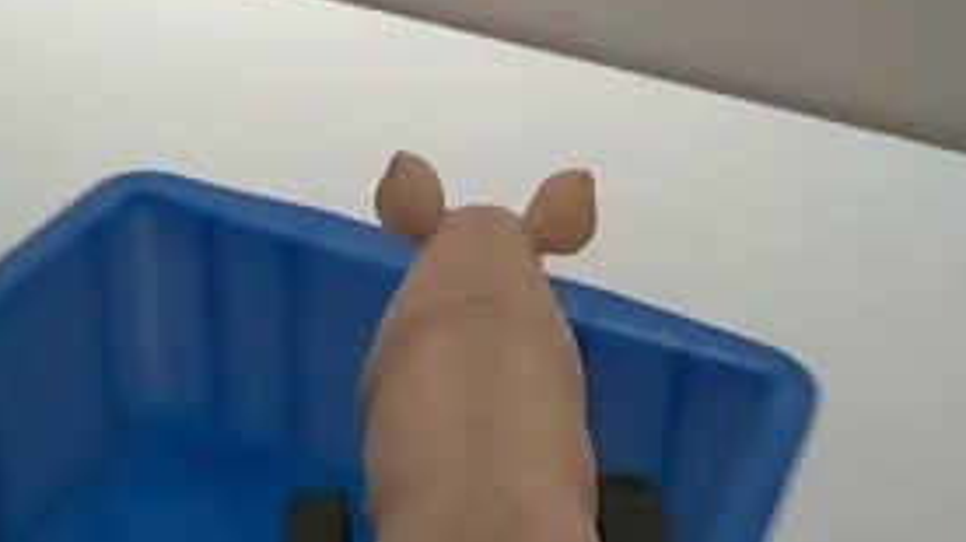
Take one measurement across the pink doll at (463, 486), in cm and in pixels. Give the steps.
Physical size ≈ 2.6 cm
Edges: (365, 486), (596, 486)
Size in the image = 596 - 365 = 231 px
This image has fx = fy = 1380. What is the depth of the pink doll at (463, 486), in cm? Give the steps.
Distance = focal length · physical size / size in the image = 1380 · 2.6 / 231 = 15.5 cm
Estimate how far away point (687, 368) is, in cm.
29.8
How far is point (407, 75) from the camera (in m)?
0.559
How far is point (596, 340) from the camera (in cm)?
30.5
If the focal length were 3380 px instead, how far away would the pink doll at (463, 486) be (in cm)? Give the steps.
Distance = focal length · physical size / size in the image = 3380 · 2.6 / 231 = 38.0 cm
